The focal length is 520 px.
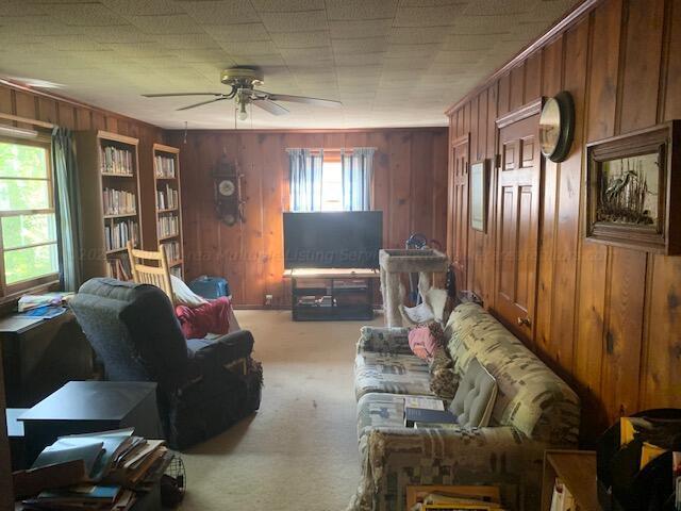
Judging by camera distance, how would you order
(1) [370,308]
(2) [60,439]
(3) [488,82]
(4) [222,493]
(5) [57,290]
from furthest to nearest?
(1) [370,308] > (5) [57,290] > (3) [488,82] > (4) [222,493] > (2) [60,439]

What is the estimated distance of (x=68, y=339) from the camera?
11.9ft

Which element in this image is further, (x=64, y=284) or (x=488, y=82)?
(x=64, y=284)

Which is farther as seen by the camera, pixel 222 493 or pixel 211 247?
pixel 211 247

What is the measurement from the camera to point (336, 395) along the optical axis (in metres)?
3.86

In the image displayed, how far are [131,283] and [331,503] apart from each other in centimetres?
156

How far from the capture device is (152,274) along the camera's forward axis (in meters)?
4.36

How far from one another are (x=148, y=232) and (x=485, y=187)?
138 inches

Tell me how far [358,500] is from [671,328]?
126 cm

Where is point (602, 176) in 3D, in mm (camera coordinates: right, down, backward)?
(936, -283, -1845)

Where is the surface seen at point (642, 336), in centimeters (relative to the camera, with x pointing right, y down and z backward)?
(97, 26, -166)

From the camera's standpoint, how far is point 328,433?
3.25 meters

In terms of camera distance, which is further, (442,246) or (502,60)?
(442,246)

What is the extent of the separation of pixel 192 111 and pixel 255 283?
2.50m

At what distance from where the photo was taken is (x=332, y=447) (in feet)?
10.1

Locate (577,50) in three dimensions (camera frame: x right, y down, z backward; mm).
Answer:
(992, -858, -2166)

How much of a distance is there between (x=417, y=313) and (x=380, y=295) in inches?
86.6

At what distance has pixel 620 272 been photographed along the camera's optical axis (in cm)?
179

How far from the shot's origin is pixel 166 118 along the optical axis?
5.33 metres

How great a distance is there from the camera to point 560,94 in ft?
7.45

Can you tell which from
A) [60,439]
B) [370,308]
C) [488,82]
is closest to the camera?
[60,439]

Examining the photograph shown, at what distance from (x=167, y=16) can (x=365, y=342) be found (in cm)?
236

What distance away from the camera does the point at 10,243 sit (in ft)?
12.1
